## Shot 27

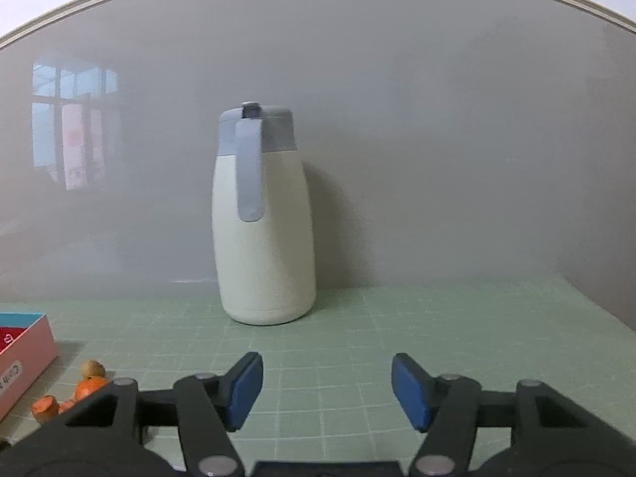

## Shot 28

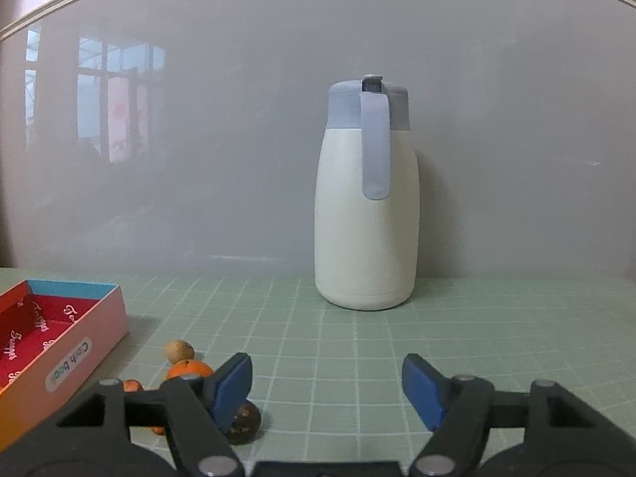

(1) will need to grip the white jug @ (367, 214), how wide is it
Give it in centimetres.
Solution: I'd put it at 12.5 centimetres.
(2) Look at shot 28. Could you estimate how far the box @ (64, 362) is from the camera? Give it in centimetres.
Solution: I'd say 26.3 centimetres.
